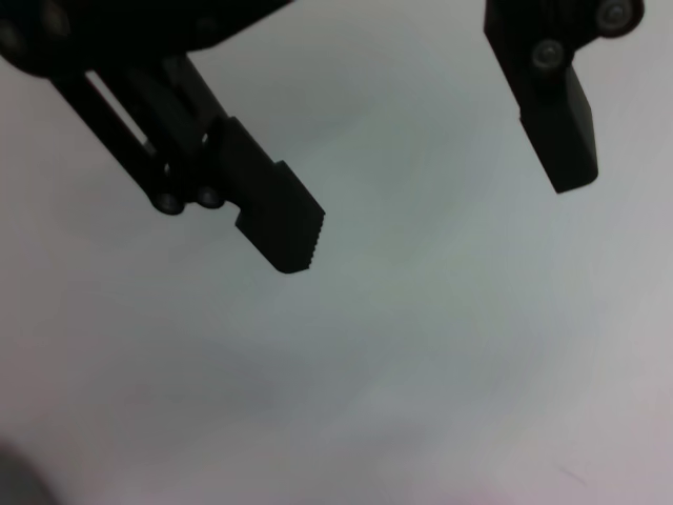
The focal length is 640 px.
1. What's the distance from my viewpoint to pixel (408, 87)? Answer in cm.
20.0 cm.
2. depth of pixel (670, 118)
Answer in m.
0.190 m.
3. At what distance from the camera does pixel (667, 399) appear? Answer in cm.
18.6 cm.
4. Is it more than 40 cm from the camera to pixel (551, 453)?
No.
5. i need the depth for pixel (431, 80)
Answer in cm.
19.9 cm.
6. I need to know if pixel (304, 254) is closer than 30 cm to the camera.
Yes.
